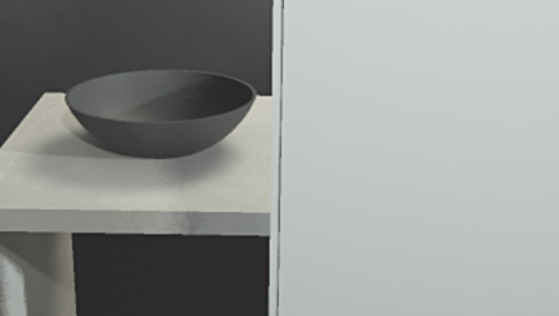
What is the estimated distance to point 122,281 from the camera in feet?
9.402

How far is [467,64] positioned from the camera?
276 mm

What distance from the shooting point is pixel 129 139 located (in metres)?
0.743

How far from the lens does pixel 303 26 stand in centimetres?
28.1

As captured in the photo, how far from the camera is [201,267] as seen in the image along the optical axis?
2.964 meters

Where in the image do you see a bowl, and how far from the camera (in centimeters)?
[161, 104], 86.2 centimeters

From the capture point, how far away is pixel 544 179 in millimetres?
283
